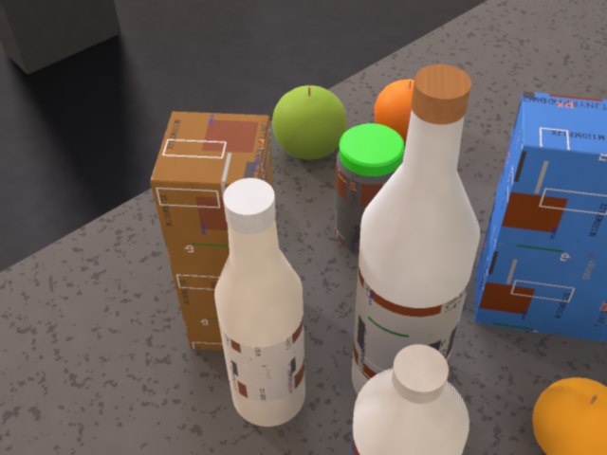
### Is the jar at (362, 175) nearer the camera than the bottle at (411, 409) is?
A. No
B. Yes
A

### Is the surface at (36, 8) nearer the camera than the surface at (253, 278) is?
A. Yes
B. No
B

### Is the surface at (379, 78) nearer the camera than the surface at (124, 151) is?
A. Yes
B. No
A

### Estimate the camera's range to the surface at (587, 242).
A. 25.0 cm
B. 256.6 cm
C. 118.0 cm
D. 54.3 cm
D

